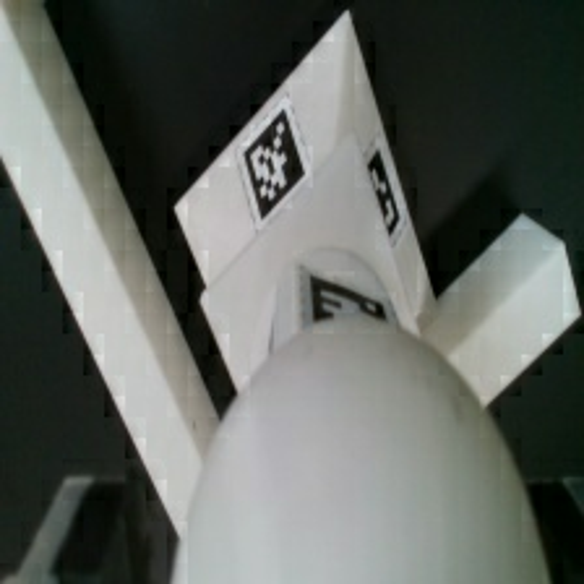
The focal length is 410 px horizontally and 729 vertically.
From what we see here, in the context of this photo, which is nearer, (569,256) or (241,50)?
(241,50)

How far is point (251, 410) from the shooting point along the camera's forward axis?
6.4 centimetres

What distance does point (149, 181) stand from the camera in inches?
7.13

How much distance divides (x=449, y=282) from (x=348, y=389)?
152 millimetres

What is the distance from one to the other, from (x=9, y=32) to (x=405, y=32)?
14.9cm

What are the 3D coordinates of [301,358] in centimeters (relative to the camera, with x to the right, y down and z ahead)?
(0.1, 0.6, 6.5)

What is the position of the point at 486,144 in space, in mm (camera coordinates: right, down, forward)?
(85, -36, 185)

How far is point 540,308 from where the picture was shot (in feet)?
0.543

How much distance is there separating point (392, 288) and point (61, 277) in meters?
0.121

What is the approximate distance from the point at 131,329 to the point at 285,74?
8.6 cm

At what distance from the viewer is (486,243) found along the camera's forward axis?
0.193m

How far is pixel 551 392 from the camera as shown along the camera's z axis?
0.208 meters

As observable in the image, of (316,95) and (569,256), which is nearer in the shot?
(316,95)

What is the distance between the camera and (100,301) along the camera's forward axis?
0.158m

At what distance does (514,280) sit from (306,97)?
9.5 cm

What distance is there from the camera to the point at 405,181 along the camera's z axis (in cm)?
18.6

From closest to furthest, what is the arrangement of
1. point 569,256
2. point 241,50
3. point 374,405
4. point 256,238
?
point 374,405, point 256,238, point 241,50, point 569,256

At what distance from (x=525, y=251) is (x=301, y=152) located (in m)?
0.098

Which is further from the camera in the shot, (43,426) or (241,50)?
(43,426)

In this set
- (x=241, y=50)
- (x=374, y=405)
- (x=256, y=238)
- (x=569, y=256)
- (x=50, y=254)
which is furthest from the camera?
(x=569, y=256)

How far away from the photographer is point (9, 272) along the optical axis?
185 mm

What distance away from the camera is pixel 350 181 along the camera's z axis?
122 mm

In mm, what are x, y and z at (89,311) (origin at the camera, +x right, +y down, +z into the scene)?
(-79, 5, 158)
